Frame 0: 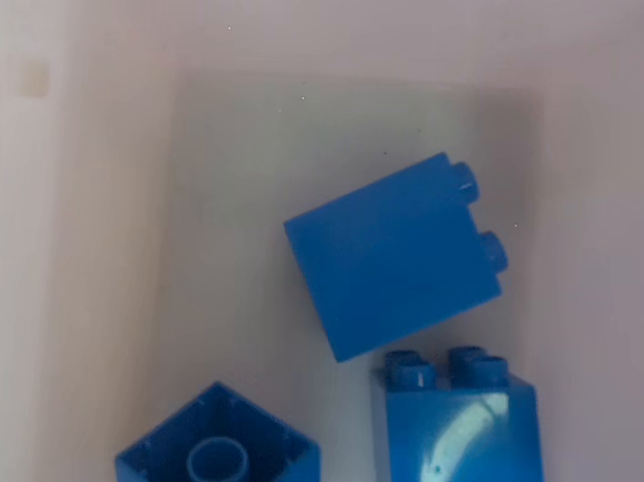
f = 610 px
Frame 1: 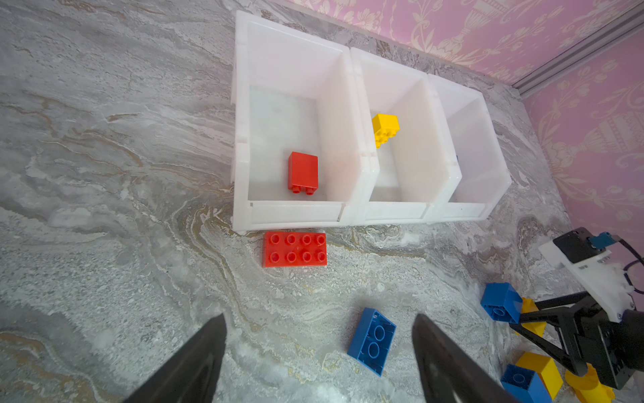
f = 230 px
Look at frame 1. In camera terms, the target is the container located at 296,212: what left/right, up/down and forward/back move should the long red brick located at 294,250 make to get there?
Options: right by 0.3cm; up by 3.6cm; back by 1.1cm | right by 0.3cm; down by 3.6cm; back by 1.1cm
right by 0.3cm; up by 3.6cm; back by 1.1cm
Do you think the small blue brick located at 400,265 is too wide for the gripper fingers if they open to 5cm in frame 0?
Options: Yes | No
No
